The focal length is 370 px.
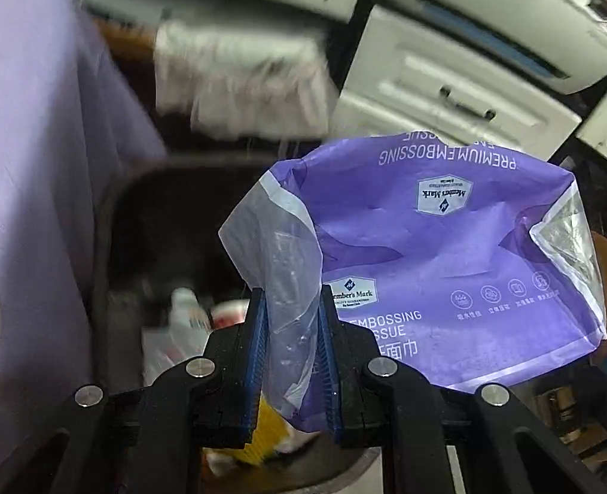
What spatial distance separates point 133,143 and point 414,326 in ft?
1.131

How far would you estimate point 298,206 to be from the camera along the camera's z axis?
4.21 inches

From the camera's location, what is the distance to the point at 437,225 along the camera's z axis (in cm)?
14.2

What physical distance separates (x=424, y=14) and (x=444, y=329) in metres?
0.518

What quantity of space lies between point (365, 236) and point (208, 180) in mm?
248

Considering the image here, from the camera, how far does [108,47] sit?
692mm

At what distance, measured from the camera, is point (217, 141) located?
0.778 meters

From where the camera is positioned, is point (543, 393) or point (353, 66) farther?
point (543, 393)

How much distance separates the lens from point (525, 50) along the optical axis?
430mm

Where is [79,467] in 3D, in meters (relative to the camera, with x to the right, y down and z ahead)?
(-0.040, 0.042, 0.049)

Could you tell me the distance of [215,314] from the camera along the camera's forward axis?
509 millimetres

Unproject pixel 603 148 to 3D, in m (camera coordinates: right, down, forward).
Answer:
(0.596, -0.171, 0.526)

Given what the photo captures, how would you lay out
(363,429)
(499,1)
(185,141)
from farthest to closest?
(185,141), (499,1), (363,429)

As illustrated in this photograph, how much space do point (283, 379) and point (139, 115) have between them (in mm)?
378

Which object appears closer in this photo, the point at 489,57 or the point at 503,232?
the point at 503,232

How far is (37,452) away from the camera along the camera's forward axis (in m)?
0.049

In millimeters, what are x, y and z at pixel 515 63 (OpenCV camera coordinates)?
(344, -280, 462)

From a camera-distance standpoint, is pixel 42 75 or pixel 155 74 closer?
pixel 42 75

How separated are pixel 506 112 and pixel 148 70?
2.454 feet

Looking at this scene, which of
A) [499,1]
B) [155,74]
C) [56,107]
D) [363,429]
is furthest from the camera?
[155,74]

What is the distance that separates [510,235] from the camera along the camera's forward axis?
151mm

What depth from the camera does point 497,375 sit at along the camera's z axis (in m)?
0.121

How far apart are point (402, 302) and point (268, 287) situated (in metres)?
0.056
